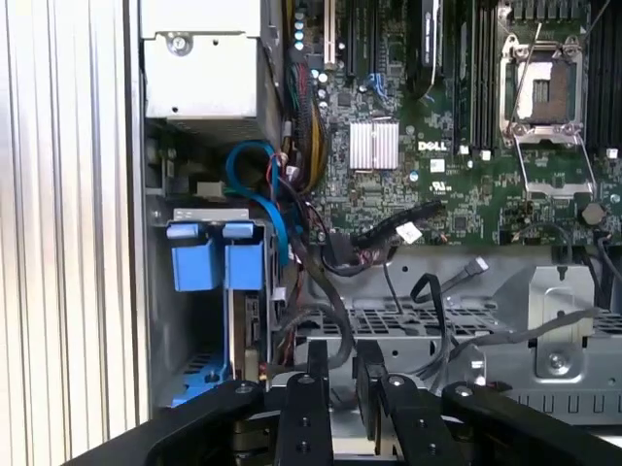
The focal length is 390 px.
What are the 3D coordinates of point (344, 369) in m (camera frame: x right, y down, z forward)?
(0.024, 0.096, 0.278)

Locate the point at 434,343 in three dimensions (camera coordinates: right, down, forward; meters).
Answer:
(0.092, 0.079, 0.286)

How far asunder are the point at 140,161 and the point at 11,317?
1.000ft

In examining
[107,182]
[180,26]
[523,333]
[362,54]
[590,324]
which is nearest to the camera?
[180,26]

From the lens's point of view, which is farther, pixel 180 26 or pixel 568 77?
pixel 568 77

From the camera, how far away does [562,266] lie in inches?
11.09

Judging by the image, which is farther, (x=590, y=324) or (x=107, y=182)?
(x=107, y=182)

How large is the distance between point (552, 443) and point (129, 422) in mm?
427

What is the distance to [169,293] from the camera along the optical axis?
0.259m

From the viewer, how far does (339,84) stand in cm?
35.0

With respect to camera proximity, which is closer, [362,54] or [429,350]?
[429,350]

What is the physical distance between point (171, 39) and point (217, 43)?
25 mm

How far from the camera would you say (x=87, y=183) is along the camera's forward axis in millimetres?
382

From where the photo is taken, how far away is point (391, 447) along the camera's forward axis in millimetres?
89

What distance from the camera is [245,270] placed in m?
0.226

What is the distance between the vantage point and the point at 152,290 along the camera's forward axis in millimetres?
233

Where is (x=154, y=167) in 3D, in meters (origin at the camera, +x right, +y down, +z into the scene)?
(-0.096, -0.043, 0.232)

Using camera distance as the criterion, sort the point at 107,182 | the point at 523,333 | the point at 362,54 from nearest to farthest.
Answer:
the point at 523,333, the point at 362,54, the point at 107,182

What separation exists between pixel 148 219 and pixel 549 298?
28.3cm

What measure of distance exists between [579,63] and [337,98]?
22.5cm

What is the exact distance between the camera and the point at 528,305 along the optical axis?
28.3 centimetres

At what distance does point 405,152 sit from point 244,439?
30.3 cm

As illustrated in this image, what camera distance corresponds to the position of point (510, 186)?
1.173 feet
